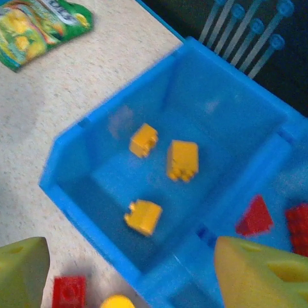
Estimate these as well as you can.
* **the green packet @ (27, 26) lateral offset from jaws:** left: 0.163 m
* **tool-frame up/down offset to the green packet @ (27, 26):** up: 0.083 m
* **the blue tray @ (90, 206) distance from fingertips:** 0.227 m
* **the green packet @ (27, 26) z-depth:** 0.397 m
